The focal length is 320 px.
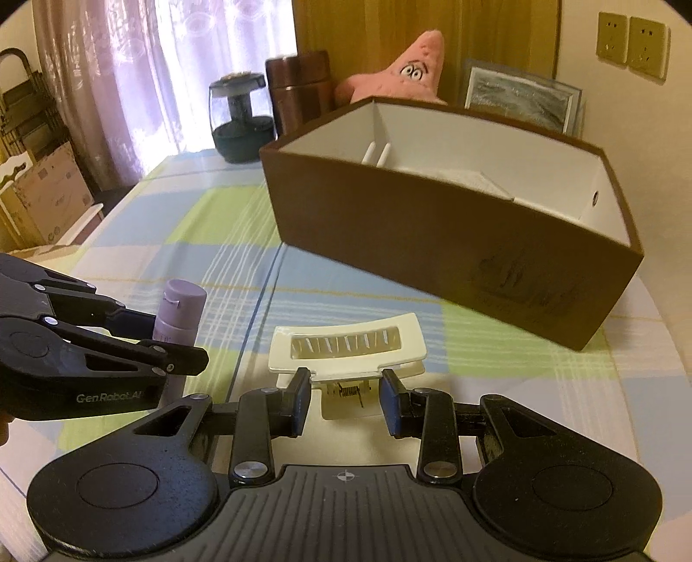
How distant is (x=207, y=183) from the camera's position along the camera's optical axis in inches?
19.66

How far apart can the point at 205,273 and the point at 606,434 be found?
427mm

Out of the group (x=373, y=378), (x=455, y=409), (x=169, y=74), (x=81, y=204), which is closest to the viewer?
(x=455, y=409)

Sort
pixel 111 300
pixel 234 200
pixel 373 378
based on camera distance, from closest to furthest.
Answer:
pixel 373 378 → pixel 111 300 → pixel 234 200

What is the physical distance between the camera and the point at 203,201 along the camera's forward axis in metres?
0.458

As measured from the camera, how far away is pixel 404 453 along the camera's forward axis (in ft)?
0.660

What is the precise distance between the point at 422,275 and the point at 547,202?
0.264 m

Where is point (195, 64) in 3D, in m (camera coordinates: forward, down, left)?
(1.094, -1.100, 0.696)

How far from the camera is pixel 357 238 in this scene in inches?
11.63

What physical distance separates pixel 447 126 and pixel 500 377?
1.120 ft

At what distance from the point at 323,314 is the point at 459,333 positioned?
122 mm

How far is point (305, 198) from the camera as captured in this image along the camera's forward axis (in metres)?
0.294

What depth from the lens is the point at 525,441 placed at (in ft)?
0.203

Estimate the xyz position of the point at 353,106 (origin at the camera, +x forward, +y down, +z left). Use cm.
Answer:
(38.5, -26.3, -1.2)

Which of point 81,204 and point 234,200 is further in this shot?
point 81,204

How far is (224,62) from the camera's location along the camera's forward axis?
110.9cm

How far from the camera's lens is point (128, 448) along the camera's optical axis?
54mm

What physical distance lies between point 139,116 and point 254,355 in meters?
1.754

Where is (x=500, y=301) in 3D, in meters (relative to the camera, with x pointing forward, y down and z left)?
(0.254, 0.001, -0.133)

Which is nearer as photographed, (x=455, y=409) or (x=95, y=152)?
(x=455, y=409)

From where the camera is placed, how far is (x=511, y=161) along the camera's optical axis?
371 mm

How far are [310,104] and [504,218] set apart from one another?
1.334ft

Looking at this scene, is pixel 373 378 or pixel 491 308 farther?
pixel 491 308
